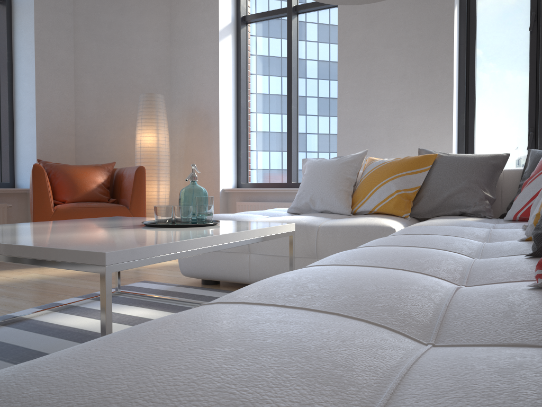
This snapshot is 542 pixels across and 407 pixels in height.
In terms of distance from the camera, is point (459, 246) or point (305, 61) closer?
point (459, 246)

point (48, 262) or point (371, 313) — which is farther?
point (48, 262)

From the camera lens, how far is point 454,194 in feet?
8.99

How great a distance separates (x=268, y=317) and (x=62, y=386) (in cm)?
29

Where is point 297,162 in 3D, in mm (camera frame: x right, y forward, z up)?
(280, 5024, 439)

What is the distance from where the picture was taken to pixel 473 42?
4141 mm

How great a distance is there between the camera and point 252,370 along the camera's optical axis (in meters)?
0.42

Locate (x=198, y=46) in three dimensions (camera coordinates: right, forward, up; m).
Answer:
(-0.77, 5.01, 1.67)

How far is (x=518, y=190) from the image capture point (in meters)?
2.68

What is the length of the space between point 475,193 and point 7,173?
4.29m

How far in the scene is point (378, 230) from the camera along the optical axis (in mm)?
2323

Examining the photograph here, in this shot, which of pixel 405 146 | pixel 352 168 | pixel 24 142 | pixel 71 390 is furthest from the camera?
pixel 24 142

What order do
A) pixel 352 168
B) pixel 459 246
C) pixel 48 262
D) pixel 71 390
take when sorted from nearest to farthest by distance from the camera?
pixel 71 390 → pixel 48 262 → pixel 459 246 → pixel 352 168

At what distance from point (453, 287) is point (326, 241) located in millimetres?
1541

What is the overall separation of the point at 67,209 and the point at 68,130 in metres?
1.48

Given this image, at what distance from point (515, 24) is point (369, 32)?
1.23 m

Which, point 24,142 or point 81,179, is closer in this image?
point 81,179

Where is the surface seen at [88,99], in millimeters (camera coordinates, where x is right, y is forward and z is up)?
(-1933, 4962, 1100)

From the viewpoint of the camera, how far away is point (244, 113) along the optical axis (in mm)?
5252

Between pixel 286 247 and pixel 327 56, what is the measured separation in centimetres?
293

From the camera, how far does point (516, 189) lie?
2.80 metres

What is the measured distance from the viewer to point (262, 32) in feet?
17.0

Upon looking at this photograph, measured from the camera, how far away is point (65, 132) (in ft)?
15.9
